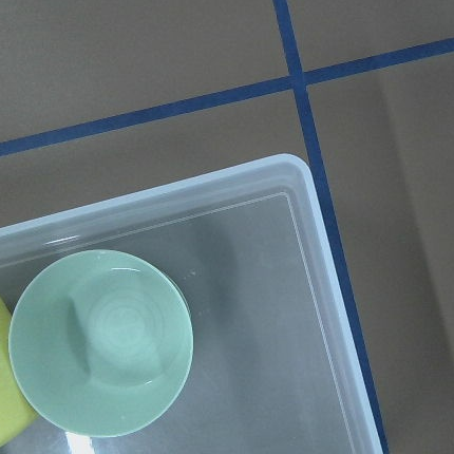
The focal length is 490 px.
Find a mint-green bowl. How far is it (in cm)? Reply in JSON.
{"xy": [100, 342], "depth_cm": 34.5}
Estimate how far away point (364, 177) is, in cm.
35.8
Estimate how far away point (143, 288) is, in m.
0.354
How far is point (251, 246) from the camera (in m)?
0.358
